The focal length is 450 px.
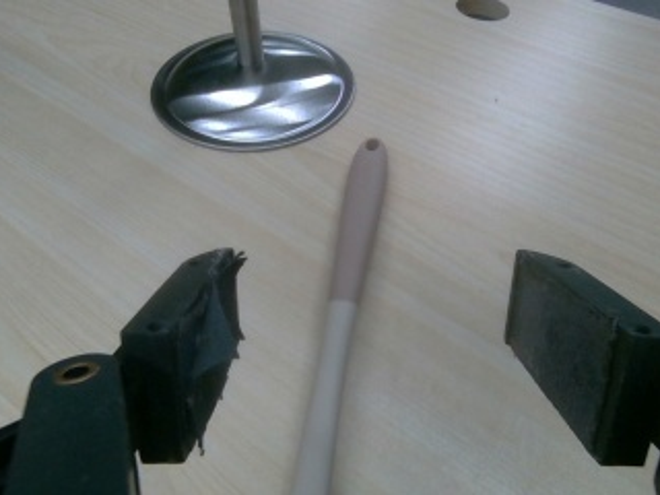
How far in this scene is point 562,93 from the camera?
1.065 feet

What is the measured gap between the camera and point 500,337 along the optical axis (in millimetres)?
215

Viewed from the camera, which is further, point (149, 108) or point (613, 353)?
point (149, 108)

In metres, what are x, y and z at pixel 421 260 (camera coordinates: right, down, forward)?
(0.049, 0.007, 0.241)

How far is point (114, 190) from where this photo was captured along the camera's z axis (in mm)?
273

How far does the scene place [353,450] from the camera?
0.19 m

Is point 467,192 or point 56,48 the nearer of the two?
point 467,192

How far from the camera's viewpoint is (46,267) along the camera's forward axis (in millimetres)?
242

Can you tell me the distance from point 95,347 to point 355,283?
129mm

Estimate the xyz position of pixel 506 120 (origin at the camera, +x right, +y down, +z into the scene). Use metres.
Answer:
(0.121, -0.087, 0.307)

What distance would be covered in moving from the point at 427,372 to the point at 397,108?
19.0cm

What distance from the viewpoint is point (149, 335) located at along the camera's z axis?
0.07 metres

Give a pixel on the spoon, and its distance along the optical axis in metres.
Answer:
(343, 300), 0.219 metres

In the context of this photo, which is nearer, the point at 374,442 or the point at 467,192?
the point at 374,442

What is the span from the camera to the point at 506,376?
0.20 meters

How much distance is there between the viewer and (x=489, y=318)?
0.22m

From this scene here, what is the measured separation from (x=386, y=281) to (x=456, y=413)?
0.236ft

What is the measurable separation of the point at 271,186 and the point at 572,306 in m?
0.21
